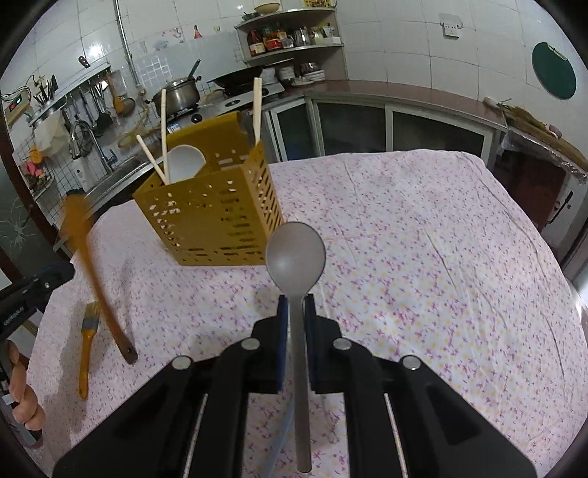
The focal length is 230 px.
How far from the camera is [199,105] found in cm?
115.0

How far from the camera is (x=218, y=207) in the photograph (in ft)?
0.716

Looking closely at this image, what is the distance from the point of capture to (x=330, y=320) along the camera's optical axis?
0.321 feet

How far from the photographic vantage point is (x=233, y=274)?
0.269 m

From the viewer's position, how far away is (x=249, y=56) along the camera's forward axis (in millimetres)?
1284

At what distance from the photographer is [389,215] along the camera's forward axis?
11.37 inches

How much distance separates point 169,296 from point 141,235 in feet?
0.672

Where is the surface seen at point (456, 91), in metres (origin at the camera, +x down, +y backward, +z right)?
(-0.942, -0.906, 1.019)

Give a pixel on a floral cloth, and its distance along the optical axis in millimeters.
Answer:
[422, 227], 260 millimeters

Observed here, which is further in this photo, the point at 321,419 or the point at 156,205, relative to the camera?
the point at 156,205

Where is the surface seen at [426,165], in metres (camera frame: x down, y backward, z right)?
(-0.144, -0.361, 0.251)

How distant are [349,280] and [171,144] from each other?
276mm

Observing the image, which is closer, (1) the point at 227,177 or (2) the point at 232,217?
(1) the point at 227,177

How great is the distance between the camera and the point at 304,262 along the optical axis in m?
0.125

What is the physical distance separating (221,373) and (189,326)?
0.199 metres

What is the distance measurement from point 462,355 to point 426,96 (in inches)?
45.93

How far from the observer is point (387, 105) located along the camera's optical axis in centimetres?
86.4

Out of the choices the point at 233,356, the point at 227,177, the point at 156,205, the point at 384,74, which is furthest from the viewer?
the point at 384,74

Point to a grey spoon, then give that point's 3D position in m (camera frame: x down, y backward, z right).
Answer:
[296, 254], at (0.007, -0.127, 0.001)
